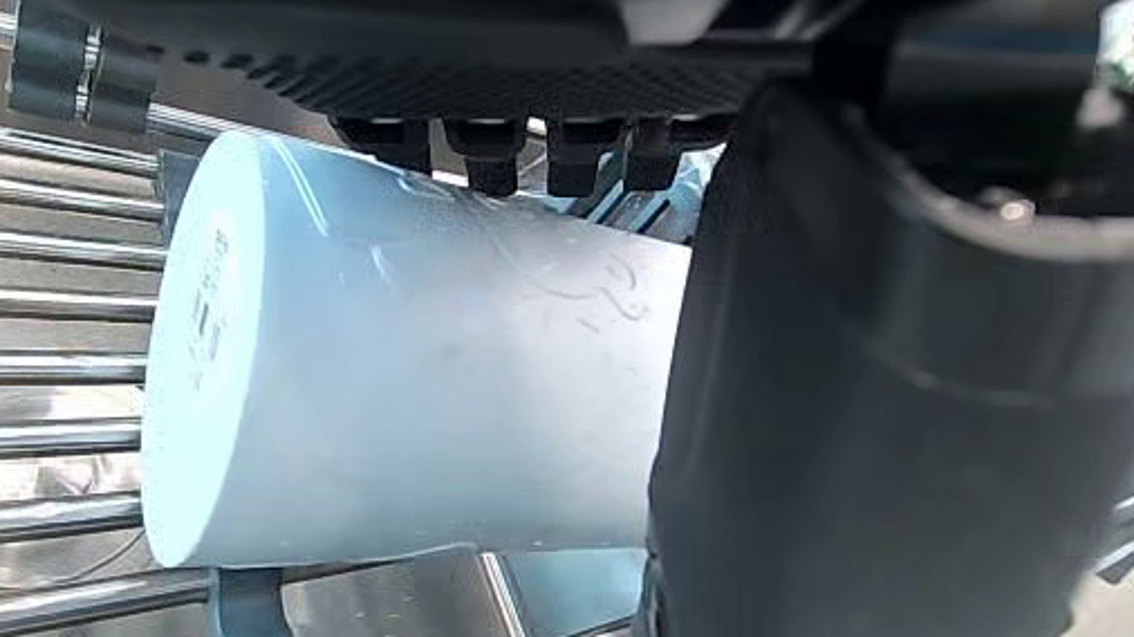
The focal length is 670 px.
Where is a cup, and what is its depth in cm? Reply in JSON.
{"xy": [422, 384], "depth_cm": 8.6}
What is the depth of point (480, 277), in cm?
9.3
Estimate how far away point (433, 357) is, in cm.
8.7
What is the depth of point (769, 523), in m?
0.056
